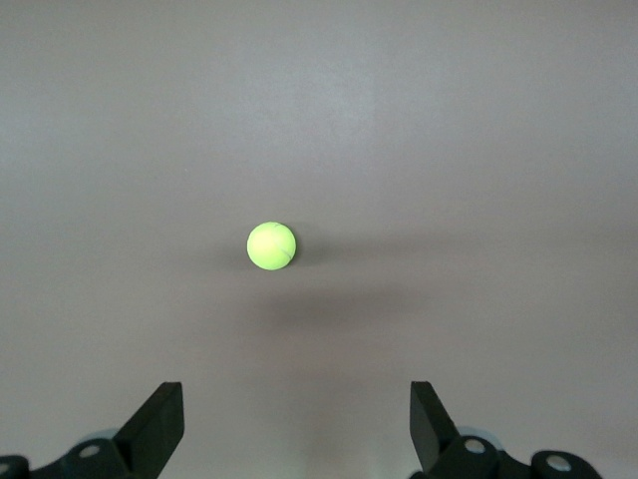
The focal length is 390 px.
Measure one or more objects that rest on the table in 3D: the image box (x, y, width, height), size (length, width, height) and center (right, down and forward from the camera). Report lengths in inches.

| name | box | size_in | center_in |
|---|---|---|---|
| yellow-green tennis ball | [247, 222, 49, 48] | [2.5, 2.3, 1.8] | [-2.5, 0.2, 20.7] |

